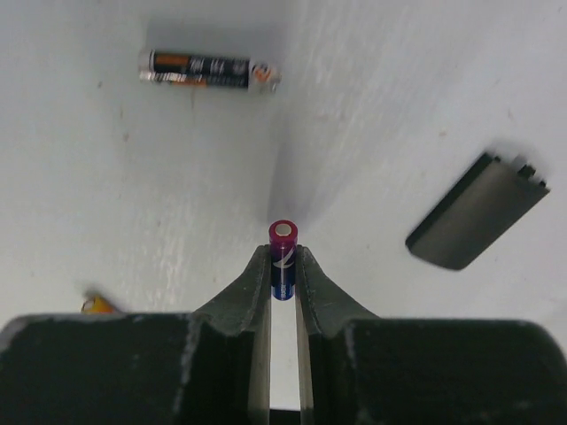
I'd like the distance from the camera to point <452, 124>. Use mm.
134 mm.
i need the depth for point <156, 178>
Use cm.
13.7 cm.
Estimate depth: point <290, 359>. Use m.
0.228 m.
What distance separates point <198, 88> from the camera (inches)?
4.6 in.
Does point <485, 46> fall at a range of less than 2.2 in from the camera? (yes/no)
No.
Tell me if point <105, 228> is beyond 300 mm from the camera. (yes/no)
No.
